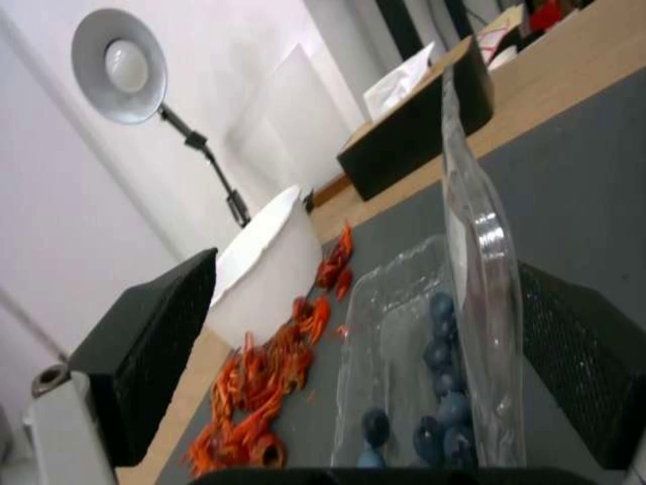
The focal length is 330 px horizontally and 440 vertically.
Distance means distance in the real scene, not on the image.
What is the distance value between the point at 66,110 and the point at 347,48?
99.6cm

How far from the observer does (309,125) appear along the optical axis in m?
0.696

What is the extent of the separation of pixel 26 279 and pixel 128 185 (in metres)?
0.362

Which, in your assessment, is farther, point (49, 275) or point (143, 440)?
point (49, 275)

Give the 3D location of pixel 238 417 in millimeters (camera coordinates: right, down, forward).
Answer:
(-103, 156, 396)

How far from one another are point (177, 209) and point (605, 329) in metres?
1.195

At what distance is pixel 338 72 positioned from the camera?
2.108ft

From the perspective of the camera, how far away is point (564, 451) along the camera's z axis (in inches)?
6.26

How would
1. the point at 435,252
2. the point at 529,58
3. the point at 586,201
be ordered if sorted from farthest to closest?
the point at 529,58 > the point at 435,252 > the point at 586,201

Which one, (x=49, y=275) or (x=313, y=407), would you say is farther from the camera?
(x=49, y=275)

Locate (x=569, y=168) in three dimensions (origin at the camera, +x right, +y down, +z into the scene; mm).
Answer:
(210, -50, 278)

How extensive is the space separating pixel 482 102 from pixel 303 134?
0.386 meters

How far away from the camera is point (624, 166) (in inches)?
9.44

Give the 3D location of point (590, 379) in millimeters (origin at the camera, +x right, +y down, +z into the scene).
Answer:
(62, 23, 76)

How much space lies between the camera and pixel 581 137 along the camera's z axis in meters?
0.290

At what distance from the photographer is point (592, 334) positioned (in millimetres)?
75

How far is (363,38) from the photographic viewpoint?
2.376 ft

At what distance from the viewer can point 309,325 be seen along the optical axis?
0.405 meters

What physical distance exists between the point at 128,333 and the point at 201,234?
1120 millimetres

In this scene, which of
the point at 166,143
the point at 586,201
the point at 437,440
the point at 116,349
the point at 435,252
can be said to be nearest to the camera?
the point at 116,349

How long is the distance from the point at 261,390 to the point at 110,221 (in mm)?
1043

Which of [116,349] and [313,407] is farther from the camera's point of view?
[313,407]

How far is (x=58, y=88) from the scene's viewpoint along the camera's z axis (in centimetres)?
105.4
